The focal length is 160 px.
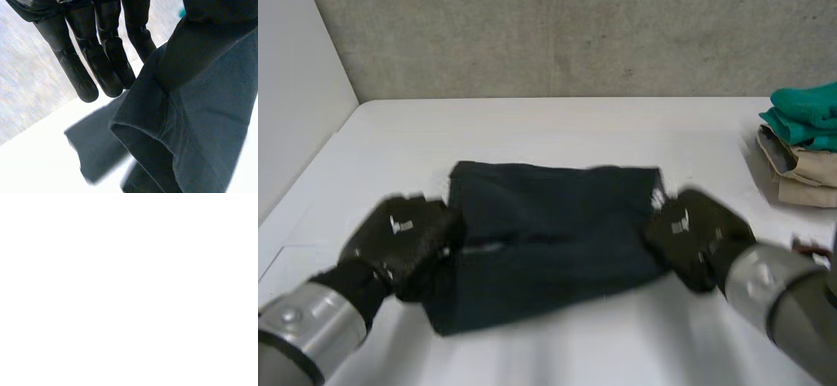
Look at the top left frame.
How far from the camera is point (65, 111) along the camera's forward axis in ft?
2.351

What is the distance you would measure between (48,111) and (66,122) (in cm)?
18.4

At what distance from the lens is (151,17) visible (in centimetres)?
92.9

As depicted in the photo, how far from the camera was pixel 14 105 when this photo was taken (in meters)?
0.635

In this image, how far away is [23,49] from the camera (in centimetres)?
62.7

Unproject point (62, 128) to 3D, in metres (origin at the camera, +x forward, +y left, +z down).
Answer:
(0.551, 0.233, 0.106)

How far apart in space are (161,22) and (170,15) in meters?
0.089

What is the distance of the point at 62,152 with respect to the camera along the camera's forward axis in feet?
1.355

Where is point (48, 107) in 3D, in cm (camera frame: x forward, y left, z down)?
(70.3, 36.1, 4.3)

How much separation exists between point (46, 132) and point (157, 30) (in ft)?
2.677

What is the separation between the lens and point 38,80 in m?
0.670

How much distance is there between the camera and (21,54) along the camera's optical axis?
2.052 feet

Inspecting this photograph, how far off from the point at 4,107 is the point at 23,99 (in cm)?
7.2

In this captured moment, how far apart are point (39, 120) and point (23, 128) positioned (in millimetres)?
68

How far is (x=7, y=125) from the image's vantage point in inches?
24.87

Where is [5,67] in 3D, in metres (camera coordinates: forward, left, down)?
(0.605, 0.477, -0.118)

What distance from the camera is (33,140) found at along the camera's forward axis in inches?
22.68

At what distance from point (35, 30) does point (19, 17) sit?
62 millimetres
